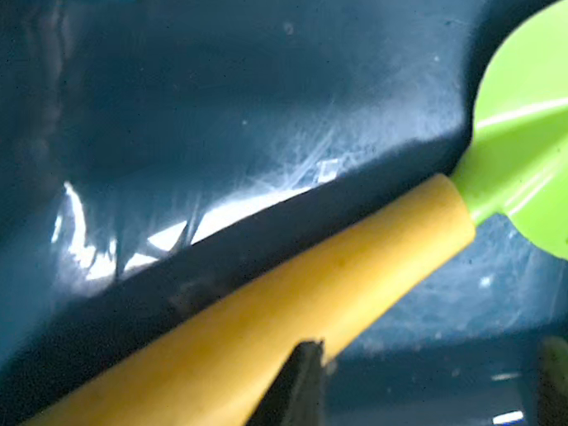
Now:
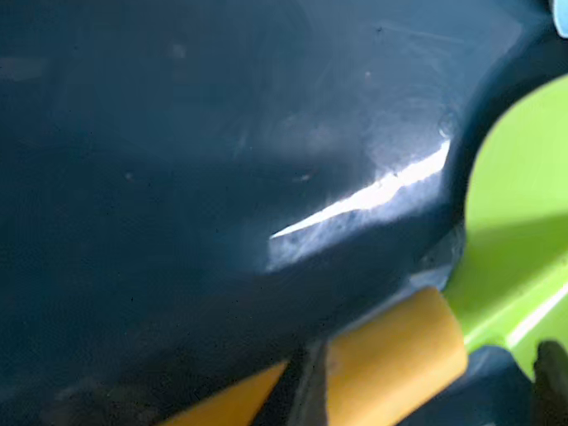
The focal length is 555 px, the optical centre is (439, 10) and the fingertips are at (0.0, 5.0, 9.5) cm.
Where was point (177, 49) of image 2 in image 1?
[286, 26]
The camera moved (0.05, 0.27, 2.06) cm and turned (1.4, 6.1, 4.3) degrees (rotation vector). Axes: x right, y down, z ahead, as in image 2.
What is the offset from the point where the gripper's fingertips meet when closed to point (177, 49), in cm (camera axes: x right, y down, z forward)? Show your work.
Same point in image 1: (286, 26)
Lens distortion: small
Without the rotation = (286, 26) rotated by (-1.4, -6.1, -4.3) degrees = (222, 55)
Disparity in x = 222 − 177 = 45 px
Pixels from centre = 222 − 439 = -217 px
Depth = (focal length × move right − pixels from centre × move ahead) ÷ disparity = (555 × 0.05 − (-217) × 2.06) ÷ 45 = (27.75 − (-447.02)) ÷ 45 = 474.77 ÷ 45 = 10.6 cm
Right of the camera = (x − centre x) × depth ÷ focal length = (177 − 439) × 10.6 ÷ 555 = -5.0 cm
Down from the camera = (y − centre y) × depth ÷ focal length = (49 − 10) × 10.6 ÷ 555 = 0.7 cm
Offset = (right, down, depth) − fingertips = (-5.0, 0.7, 10.6) − (0.0, 5.0, 9.5) = (-5.0, -4.3, 1.1) cm
Would the fingertips close on that exact spot? no
